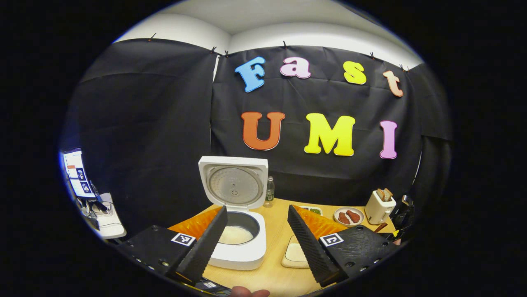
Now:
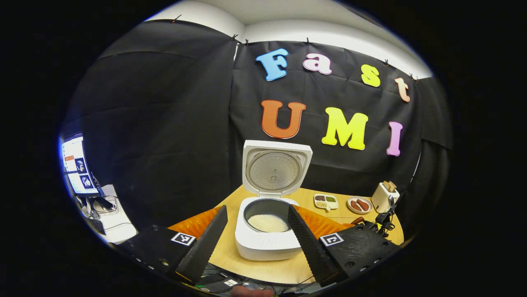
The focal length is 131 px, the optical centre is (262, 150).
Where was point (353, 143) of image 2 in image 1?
[339, 149]
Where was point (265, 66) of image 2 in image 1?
[244, 77]
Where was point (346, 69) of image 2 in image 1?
[326, 70]
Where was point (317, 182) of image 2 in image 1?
[302, 193]
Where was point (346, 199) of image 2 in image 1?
[334, 211]
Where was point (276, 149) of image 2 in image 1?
[228, 164]
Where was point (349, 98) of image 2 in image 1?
[332, 100]
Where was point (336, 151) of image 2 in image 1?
[321, 159]
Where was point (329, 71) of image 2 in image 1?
[308, 74]
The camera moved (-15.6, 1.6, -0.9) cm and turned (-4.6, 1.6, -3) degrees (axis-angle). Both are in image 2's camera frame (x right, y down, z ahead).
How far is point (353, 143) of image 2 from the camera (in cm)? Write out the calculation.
In image 1: (339, 149)
Lens distortion: too large to triangulate
Depth by eye ≈ 76.2 cm
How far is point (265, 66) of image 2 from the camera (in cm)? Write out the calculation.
In image 1: (244, 77)
Lens distortion: too large to triangulate
Depth by eye ≈ 82.8 cm
